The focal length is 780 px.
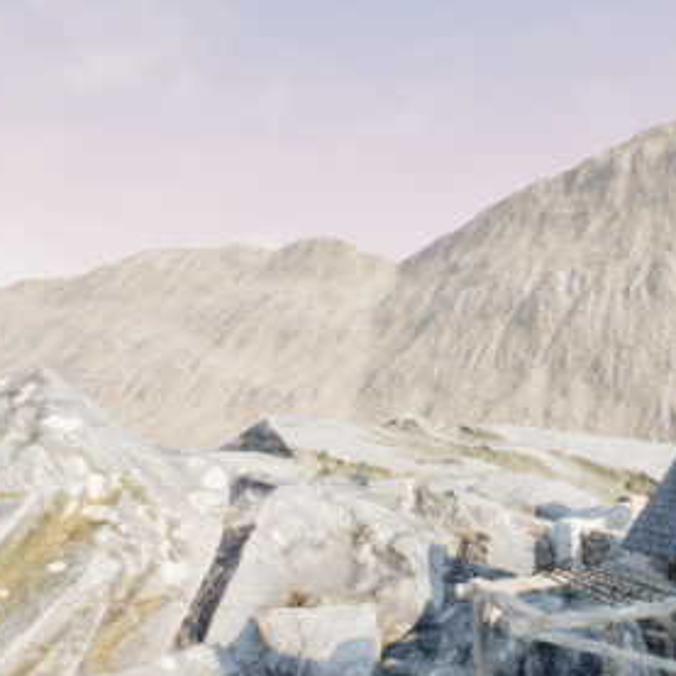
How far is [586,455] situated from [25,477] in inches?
849

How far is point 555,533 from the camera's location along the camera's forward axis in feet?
65.4

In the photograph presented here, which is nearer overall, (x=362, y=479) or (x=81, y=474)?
(x=81, y=474)

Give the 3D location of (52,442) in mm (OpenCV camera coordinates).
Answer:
(-5614, 2261, 17833)

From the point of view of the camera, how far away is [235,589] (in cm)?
1690

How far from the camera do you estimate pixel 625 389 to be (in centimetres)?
6437

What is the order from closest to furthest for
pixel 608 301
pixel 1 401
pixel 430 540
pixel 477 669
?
1. pixel 477 669
2. pixel 1 401
3. pixel 430 540
4. pixel 608 301

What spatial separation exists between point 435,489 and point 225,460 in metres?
8.67

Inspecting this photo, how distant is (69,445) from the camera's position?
59.0 ft

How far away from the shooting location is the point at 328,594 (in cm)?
1807

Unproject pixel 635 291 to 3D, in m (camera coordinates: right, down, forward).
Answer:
(30.23, -4.55, 74.66)

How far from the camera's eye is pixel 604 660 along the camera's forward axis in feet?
49.8

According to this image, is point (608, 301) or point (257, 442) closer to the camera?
point (257, 442)

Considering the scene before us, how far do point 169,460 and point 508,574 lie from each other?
845 cm

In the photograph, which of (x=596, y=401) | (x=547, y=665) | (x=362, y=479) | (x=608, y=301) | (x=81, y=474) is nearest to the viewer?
(x=547, y=665)

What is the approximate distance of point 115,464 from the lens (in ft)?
59.1

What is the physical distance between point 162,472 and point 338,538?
14.3 ft

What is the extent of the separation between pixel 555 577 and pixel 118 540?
27.9 feet

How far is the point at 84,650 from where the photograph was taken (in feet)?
48.2

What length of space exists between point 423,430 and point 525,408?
37464 millimetres

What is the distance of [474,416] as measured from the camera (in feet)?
229

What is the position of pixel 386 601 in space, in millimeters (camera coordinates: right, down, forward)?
(1243, 6154, 18010)

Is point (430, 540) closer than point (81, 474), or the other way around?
point (81, 474)
